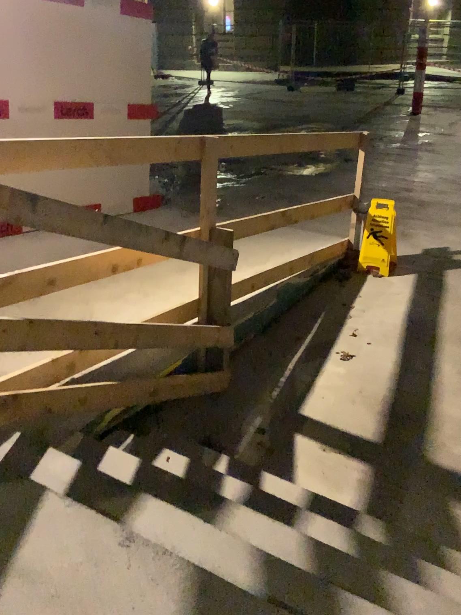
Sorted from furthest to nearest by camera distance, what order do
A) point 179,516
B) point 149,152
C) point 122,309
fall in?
point 122,309
point 149,152
point 179,516

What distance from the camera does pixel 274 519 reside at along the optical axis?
243 centimetres

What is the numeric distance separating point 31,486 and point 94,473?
13.3 inches

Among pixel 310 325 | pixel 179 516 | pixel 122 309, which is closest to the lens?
pixel 179 516

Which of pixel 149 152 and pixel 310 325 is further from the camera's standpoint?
pixel 310 325

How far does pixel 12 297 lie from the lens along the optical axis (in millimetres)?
3084

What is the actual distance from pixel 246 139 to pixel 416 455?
2140mm

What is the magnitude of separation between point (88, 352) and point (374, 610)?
65.6 inches

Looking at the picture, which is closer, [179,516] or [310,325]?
[179,516]

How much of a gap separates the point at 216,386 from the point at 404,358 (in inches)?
53.2

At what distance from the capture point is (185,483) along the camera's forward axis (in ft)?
8.59

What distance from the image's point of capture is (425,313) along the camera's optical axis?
191 inches

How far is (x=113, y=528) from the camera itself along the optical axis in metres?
1.87

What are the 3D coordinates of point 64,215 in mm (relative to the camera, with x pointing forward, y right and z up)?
(2511, -645, 357)

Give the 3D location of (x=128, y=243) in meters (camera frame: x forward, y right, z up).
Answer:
(2.87, -0.45, 0.29)

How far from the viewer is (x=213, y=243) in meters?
3.64

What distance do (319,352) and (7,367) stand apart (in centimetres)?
235

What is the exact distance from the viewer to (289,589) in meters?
1.85

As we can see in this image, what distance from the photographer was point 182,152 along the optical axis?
335cm

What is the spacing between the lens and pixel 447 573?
7.73 feet

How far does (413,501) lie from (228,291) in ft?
5.78

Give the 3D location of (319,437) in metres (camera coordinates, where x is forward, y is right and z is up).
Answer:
(3.59, 0.50, -0.72)
